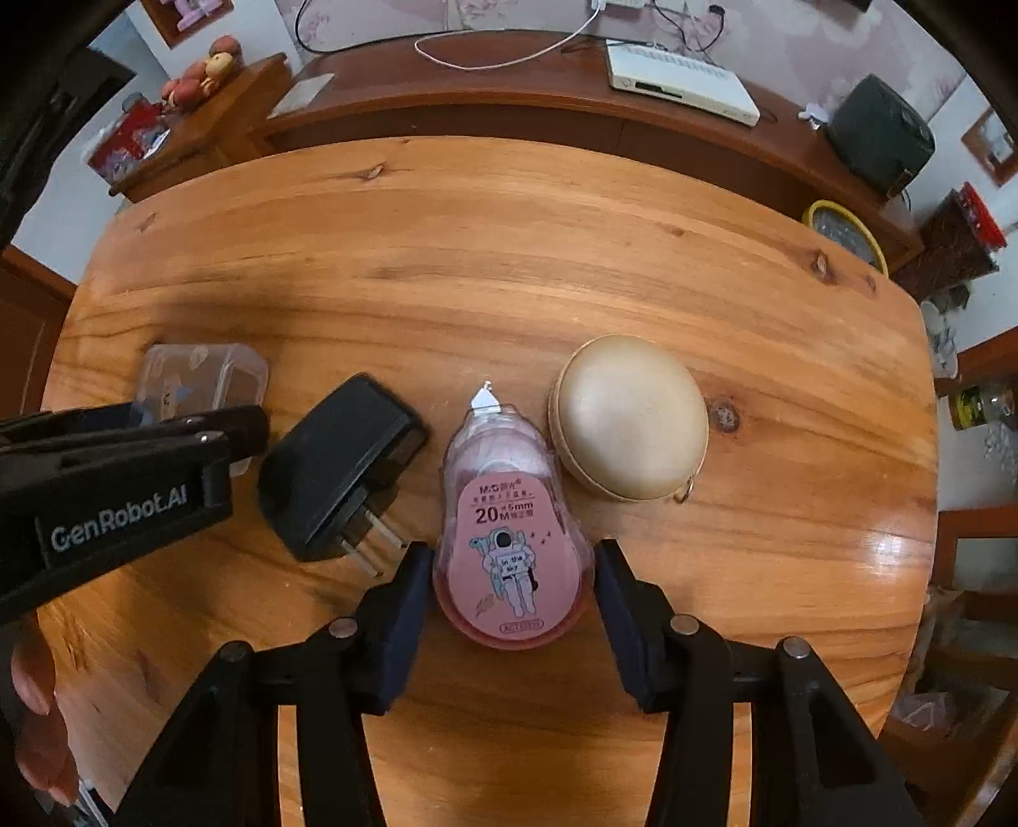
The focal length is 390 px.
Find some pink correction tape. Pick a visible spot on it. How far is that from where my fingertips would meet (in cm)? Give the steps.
Where the fingertips would meet: pixel (518, 558), depth ≈ 12.9 cm
Pink correction tape: pixel (514, 567), depth ≈ 10.0 cm
Ahead = object depth - fingertip depth = 10.0 - 12.9 = -2.9 cm
Right of the fingertips ≈ -0.1 cm
Down from the fingertips ≈ -0.6 cm
Total distance = √(ahead² + right² + down²) = √((-2.9)² + (-0.1)² + (-0.6)²) = 3.0 cm
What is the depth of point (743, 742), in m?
0.11
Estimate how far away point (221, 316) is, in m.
0.14
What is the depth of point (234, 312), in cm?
13.6
